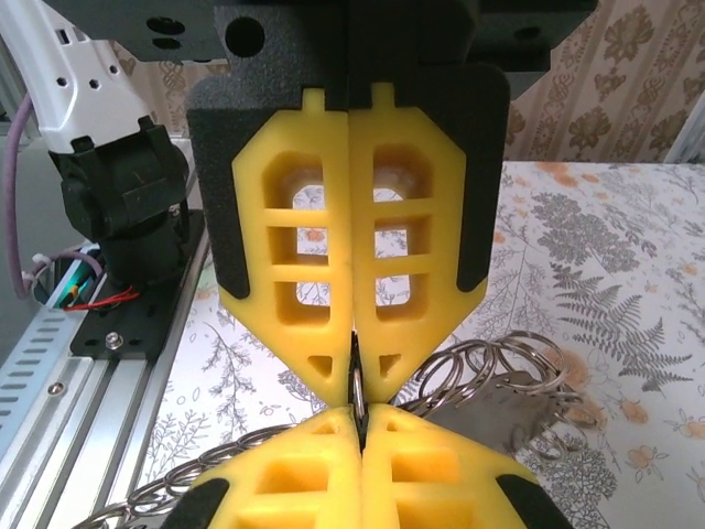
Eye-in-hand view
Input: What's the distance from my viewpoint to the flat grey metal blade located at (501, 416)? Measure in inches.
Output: It's roughly 12.7 inches from the lens.
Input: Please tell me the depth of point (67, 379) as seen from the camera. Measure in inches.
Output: 13.0 inches or so.
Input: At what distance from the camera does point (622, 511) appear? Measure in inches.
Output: It's about 10.8 inches away.
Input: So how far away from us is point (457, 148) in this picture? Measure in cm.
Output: It's 7.2 centimetres away.
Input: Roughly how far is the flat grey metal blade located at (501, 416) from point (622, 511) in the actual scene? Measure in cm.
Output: It's about 9.1 centimetres.
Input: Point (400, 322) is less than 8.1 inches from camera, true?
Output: Yes
